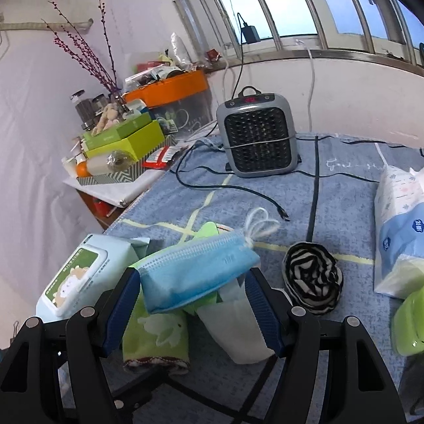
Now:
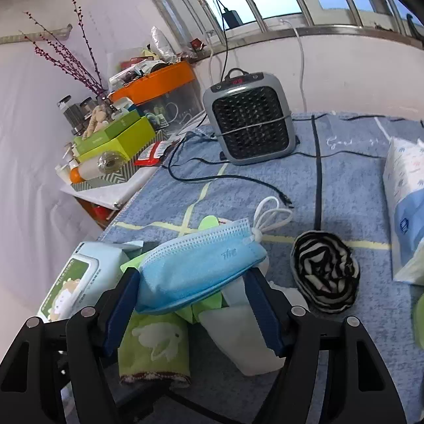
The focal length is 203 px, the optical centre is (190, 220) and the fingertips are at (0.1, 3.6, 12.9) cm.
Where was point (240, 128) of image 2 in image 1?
[247, 143]
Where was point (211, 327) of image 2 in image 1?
[208, 320]
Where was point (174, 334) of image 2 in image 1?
[177, 324]
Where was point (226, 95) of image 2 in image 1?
[239, 112]
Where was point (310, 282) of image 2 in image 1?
[298, 286]
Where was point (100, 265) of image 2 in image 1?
[109, 256]
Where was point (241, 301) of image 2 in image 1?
[234, 297]
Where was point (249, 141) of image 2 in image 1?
[255, 156]
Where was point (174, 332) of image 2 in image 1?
[177, 322]
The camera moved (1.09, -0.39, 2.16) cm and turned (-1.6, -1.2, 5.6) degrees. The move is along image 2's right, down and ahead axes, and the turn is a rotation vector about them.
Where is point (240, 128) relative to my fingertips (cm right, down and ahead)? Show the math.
In image 1: (247, 143)
Lens distortion: too large to triangulate
Depth: about 25.3 cm
Right of the camera: about 6.9 cm
Down from the camera: about -12.6 cm
From the fingertips = (right, down, depth) - fingertips = (6.9, -12.6, 25.3) - (0.1, 3.6, 12.9) = (6.8, -16.2, 12.4) cm
Between the fingers? no
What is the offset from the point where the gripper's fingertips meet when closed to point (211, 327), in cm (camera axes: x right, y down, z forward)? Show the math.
In image 1: (208, 320)
Lens distortion: too large to triangulate
Depth: about 11.8 cm
Right of the camera: about 1.4 cm
Down from the camera: about 7.0 cm
From the fingertips = (right, down, depth) - fingertips = (1.4, 7.0, 11.8) - (0.1, 3.6, 12.9) = (1.3, 3.4, -1.1) cm
Between the fingers? no
